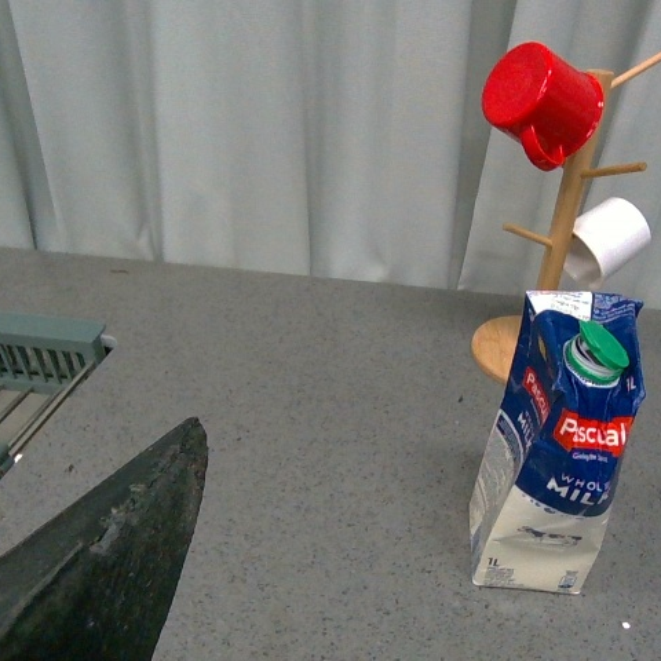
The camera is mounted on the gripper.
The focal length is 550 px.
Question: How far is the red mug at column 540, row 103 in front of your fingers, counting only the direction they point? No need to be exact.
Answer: 0.35 meters

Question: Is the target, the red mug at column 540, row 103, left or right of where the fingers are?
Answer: right

